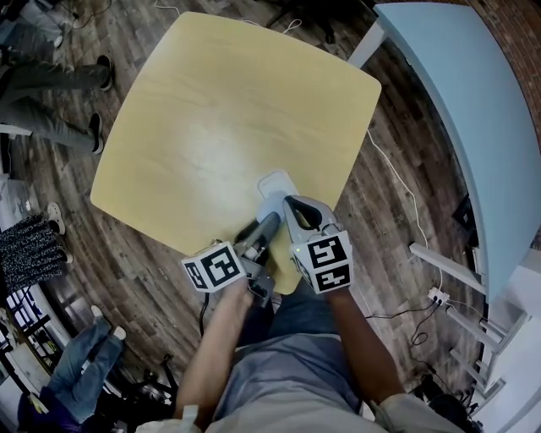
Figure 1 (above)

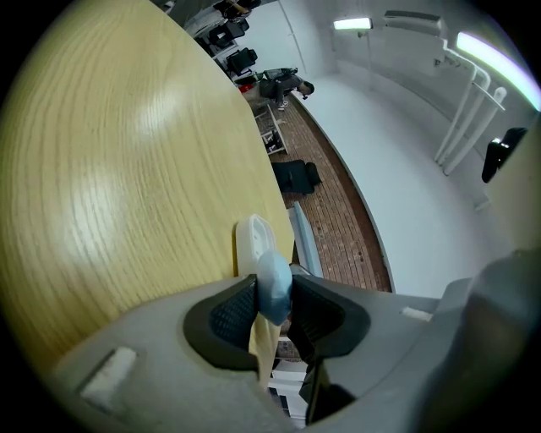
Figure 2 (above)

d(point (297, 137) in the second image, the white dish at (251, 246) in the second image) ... 8.0 ft
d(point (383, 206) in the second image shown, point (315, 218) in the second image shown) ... 2.5 ft
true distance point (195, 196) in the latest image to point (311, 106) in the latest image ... 10.1 ft
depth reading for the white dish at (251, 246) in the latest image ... 0.4 ft
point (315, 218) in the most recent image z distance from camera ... 4.8 ft
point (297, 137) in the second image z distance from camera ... 6.7 ft
